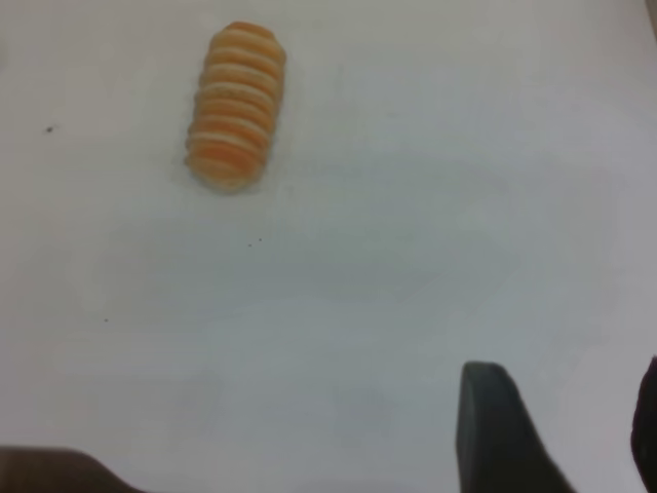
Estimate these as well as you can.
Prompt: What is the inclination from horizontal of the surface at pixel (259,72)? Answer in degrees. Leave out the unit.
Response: 20

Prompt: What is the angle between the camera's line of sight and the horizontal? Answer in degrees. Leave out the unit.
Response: 64

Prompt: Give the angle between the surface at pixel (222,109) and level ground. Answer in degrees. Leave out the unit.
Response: 4

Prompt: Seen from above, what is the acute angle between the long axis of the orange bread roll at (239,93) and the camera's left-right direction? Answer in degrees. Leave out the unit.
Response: 85

